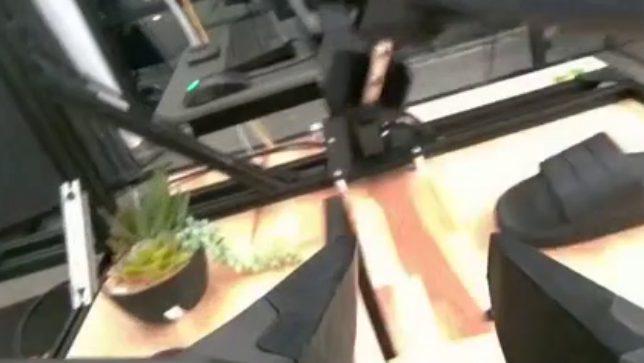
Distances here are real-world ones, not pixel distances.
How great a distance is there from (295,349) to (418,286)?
427 millimetres

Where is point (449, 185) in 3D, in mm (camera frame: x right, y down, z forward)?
(159, 5, 605)

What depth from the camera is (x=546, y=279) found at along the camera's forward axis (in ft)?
0.257

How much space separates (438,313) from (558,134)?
0.341 metres

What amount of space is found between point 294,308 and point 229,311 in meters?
0.475

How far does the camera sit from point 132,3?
340.7 cm

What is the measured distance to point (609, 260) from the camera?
418 mm

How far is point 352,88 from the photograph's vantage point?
0.614m

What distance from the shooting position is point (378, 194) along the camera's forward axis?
0.636 metres

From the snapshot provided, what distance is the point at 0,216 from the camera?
0.744m

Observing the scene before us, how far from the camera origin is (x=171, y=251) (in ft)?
1.703

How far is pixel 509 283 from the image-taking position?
0.289 ft

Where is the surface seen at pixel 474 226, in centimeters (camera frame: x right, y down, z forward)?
(16.4, 4.9, 52.1)

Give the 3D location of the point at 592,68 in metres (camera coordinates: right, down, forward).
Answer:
(0.434, -0.181, 0.748)

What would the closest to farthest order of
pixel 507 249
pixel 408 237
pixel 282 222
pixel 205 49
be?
pixel 507 249 < pixel 408 237 < pixel 282 222 < pixel 205 49

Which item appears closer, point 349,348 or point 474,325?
point 349,348

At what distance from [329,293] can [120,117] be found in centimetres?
61.1

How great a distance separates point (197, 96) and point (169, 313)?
0.563 meters

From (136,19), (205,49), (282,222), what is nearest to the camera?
(282,222)

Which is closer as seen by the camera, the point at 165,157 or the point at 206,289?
the point at 206,289

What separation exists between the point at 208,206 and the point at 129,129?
0.475 ft

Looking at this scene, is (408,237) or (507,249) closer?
(507,249)

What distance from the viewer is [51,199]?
2.227ft
